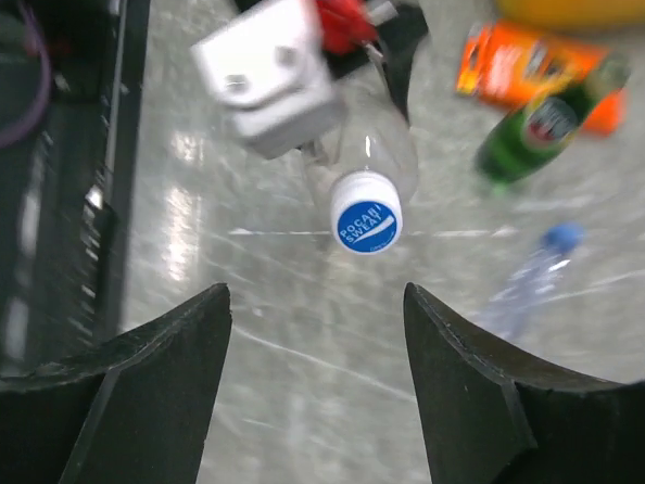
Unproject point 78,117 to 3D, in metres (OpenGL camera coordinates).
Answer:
(-0.269, 0.137, -0.473)

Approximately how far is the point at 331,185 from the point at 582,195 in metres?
0.457

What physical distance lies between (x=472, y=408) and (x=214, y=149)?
0.455 metres

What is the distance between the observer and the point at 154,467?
8.8 centimetres

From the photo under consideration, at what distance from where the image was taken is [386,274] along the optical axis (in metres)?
0.468

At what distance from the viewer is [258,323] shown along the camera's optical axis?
0.444 meters

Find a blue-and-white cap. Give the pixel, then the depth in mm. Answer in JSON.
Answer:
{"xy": [366, 226], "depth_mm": 170}

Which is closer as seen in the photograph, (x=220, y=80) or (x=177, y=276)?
(x=220, y=80)

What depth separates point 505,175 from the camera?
0.480 m

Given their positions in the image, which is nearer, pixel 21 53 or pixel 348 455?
pixel 348 455

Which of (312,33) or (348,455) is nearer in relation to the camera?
(312,33)

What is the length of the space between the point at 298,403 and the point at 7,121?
43.1cm

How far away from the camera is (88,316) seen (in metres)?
0.430

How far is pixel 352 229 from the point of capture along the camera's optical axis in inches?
6.73

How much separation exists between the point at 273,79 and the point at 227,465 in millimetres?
385

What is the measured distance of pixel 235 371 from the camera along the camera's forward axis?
43.1cm

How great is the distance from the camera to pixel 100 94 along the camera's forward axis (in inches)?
18.96

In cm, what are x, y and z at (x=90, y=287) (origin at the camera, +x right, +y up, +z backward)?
(-23.6, -4.6, -43.6)
